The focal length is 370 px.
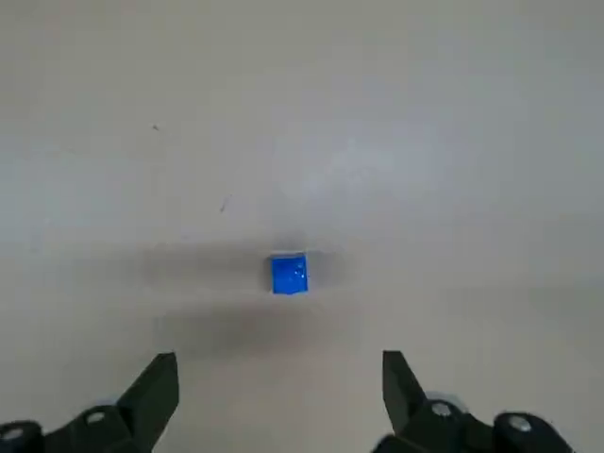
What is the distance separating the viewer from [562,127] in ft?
1.127

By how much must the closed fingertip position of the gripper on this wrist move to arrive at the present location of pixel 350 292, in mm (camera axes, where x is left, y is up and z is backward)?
(-54, -7, -198)

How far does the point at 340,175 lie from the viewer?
0.346 meters

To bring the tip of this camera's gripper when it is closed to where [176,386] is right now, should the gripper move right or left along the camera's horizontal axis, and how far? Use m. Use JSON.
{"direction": "left", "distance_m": 0.041}

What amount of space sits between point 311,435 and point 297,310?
127 mm

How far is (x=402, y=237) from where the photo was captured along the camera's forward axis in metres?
0.350

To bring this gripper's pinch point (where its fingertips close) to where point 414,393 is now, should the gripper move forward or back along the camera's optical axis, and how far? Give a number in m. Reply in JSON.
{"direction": "back", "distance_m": 0.049}

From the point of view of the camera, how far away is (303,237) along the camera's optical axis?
1.149 feet

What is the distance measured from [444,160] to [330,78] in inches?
5.19

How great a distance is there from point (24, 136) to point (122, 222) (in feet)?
0.400

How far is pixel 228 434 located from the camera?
0.361 meters

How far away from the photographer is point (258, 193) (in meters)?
0.347

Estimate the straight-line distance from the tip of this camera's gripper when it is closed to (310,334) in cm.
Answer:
20.7

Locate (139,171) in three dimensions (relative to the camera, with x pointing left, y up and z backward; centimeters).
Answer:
(15.6, 5.4, -34.6)

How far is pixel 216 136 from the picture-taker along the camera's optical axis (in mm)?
344

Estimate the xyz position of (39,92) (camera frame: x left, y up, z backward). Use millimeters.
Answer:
(248, 127, -340)

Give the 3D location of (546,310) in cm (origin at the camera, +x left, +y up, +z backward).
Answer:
(-23.9, -8.1, -35.5)

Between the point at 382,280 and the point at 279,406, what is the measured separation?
0.527 feet

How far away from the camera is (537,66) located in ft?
1.115

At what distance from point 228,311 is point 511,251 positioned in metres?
0.279

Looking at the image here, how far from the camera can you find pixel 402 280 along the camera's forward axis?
1.158ft

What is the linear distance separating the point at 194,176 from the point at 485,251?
288mm
